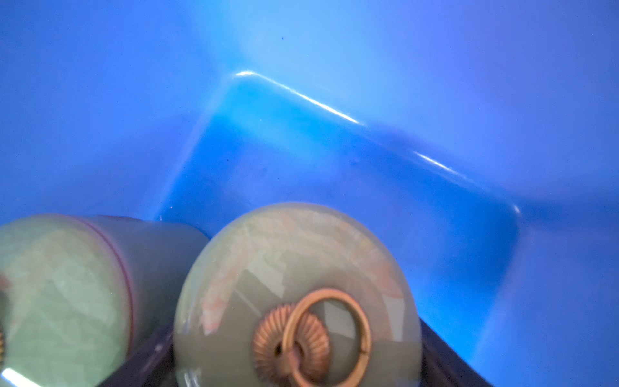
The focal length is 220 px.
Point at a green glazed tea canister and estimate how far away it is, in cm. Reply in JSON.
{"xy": [297, 311], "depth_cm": 5.9}
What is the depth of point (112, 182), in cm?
15.3
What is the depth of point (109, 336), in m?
0.076
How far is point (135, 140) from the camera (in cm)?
15.2
